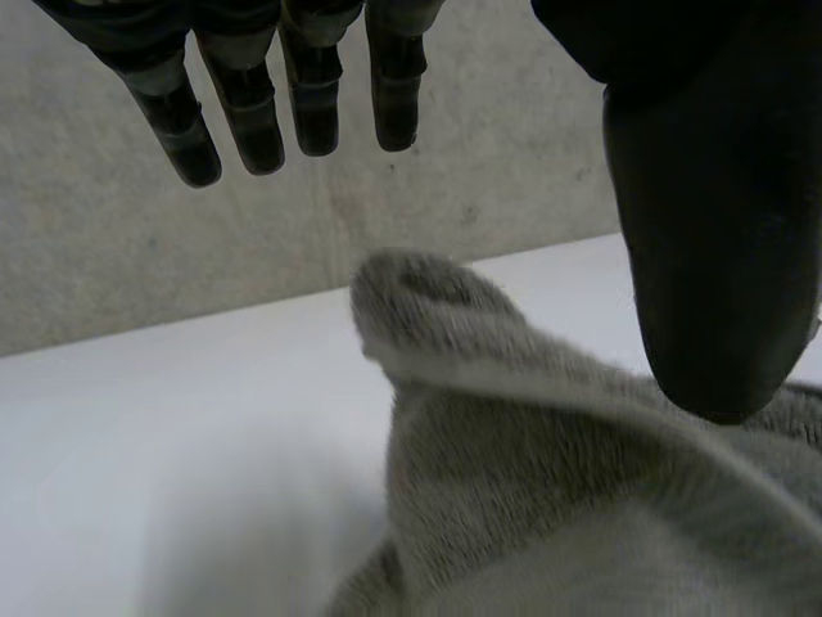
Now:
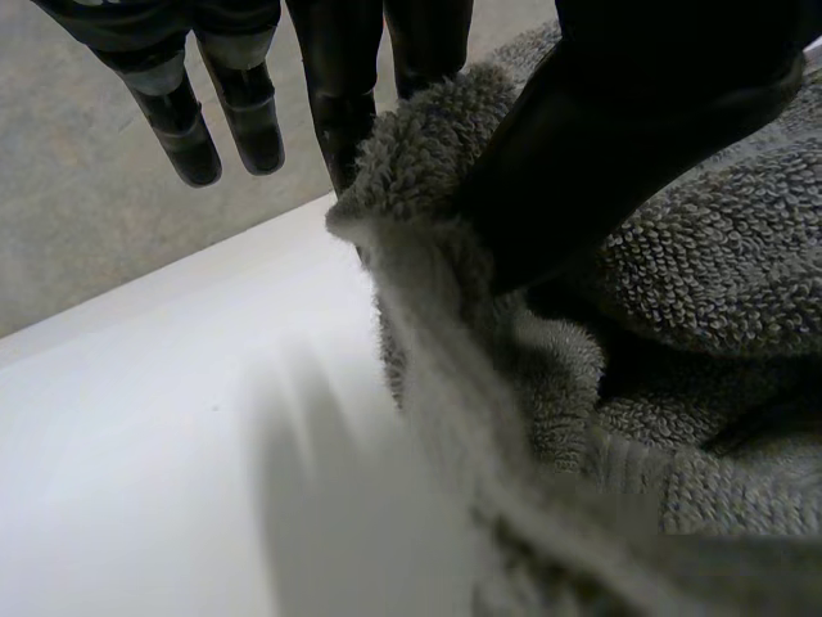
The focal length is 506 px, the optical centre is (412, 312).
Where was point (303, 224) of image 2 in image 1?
[246, 327]
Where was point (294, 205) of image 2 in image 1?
[244, 305]
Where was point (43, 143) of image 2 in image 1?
[14, 203]
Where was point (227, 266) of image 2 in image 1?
[161, 354]
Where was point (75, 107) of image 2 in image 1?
[57, 179]
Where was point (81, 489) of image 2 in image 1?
out of view
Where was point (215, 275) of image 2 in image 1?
[145, 361]
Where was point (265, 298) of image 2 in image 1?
[185, 399]
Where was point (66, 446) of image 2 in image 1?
out of view
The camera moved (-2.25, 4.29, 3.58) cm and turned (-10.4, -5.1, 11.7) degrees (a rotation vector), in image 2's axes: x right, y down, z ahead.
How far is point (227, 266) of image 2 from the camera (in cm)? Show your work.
Match in image 1: (161, 354)
Lens distortion: small
Corrected for the turn = (161, 354) rotated by (10.4, 5.1, -11.7) degrees = (220, 306)
Disparity in y = 306 - 266 = 40 px
Pixels from centre = 306 - 312 = -6 px
Depth = (focal length · move down - pixels from centre · move ahead) / disparity = (506 · 4.29 - (-6) · 3.58) / 40 = (2170.74 - (-21.48)) / 40 = 2192.22 / 40 = 54.8 cm
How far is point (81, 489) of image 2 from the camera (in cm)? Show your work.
Match in image 1: out of view, so can't triangulate
Estimated depth ≈ 32.9 cm
